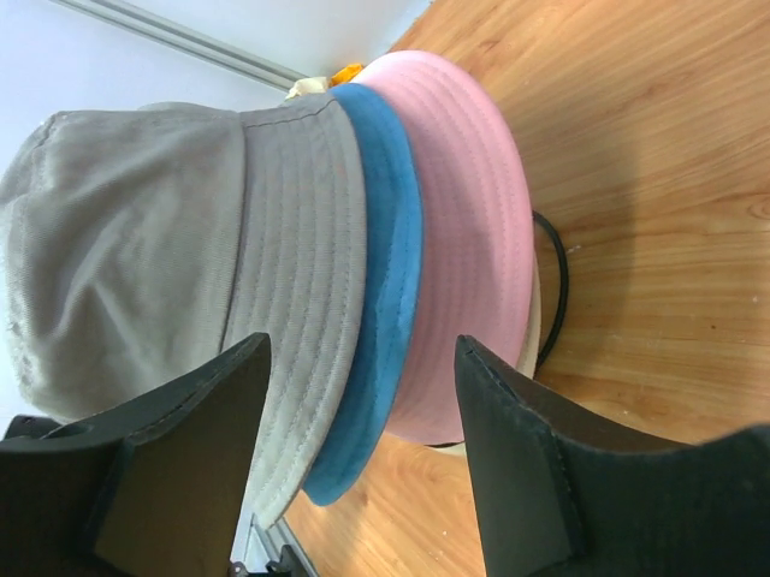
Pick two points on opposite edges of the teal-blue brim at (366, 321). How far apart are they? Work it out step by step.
True size ≈ 17.6 cm
Endpoints: (355, 480), (382, 97)
Apparent size = √((382 - 355)² + (480 - 97)²) = 384 px
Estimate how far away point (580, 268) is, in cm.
29.1
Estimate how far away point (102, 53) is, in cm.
74.6
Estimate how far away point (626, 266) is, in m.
0.263
